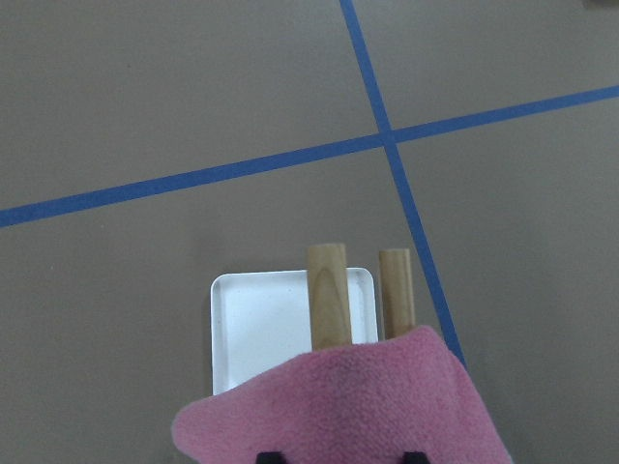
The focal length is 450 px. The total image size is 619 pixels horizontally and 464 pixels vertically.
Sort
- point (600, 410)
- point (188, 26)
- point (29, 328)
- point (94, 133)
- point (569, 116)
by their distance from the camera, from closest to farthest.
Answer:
1. point (29, 328)
2. point (94, 133)
3. point (188, 26)
4. point (600, 410)
5. point (569, 116)

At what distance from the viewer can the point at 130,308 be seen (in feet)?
0.877

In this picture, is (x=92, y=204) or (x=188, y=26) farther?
(x=188, y=26)

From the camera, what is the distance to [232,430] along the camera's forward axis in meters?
0.142

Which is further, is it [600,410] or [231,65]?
[600,410]

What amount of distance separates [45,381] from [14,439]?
1.29 inches

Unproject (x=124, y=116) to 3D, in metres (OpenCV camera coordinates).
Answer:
(-0.117, -0.075, 0.285)

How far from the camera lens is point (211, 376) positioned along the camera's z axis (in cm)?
27.2

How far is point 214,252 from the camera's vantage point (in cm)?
28.5

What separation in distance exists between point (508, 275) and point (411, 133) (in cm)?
12.8

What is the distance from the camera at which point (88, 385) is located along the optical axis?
256 millimetres

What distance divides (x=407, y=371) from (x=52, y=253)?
223 mm

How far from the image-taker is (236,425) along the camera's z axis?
14.1 centimetres

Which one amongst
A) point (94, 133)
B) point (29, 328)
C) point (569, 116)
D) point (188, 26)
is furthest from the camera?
point (569, 116)

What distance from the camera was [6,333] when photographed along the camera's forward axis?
250mm

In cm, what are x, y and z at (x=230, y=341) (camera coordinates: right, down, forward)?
(-4.9, 6.6, 27.7)

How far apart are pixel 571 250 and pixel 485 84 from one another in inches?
5.86

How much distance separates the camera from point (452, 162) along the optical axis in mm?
340

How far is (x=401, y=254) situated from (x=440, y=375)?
0.060 metres

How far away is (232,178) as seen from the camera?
29.5 cm

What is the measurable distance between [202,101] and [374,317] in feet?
0.605

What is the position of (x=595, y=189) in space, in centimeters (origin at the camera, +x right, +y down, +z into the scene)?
(23.6, -3.7, 37.1)

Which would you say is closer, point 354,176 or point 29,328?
point 29,328
